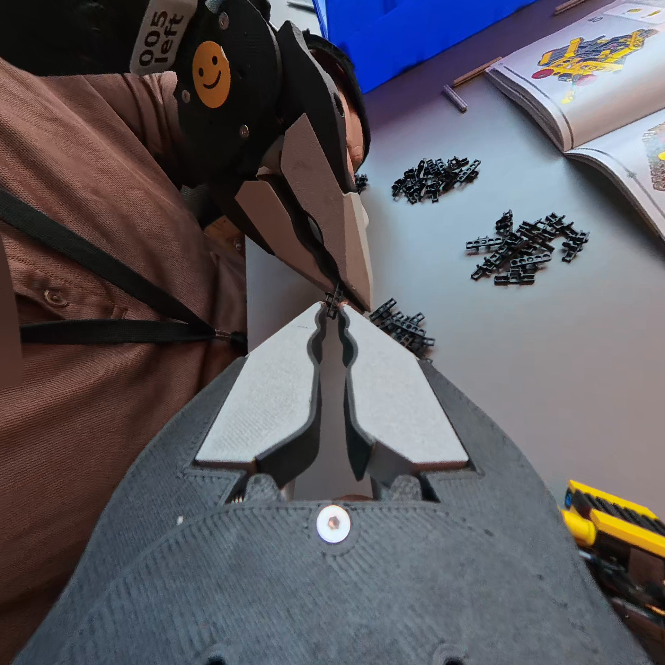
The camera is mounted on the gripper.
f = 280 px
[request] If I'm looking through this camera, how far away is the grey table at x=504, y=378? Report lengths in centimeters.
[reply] 15.4 cm
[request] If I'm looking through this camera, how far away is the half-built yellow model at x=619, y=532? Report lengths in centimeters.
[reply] 8.7 cm
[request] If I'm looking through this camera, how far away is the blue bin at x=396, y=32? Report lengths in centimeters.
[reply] 24.9 cm
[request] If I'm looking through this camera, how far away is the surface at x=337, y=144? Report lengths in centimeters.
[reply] 12.9 cm
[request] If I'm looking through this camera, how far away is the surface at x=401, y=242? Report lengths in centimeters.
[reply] 21.2 cm
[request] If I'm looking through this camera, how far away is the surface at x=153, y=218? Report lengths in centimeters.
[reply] 24.6 cm
